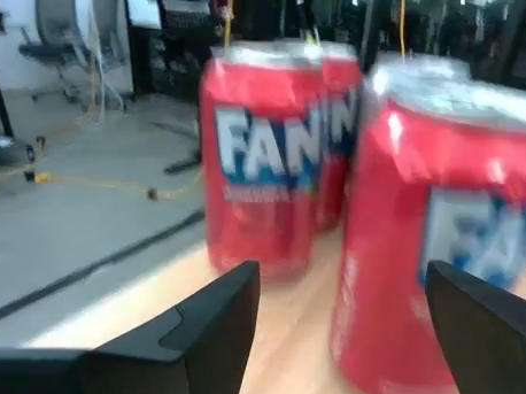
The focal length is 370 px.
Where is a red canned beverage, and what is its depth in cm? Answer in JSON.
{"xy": [262, 91], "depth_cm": 16.4}
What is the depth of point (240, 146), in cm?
17.2
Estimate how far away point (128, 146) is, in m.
2.981
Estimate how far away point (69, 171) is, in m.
2.460
